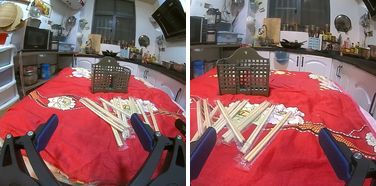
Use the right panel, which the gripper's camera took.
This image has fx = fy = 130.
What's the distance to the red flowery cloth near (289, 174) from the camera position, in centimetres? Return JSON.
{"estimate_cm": 14.8}
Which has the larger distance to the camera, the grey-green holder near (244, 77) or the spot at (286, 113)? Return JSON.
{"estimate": "grey-green holder near (244, 77)"}
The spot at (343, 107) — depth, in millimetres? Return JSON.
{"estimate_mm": 372}
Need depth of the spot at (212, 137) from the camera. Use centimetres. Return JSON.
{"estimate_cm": 8.9}
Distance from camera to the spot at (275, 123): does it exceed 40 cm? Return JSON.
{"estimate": false}
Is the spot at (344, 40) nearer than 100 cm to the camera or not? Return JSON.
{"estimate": false}
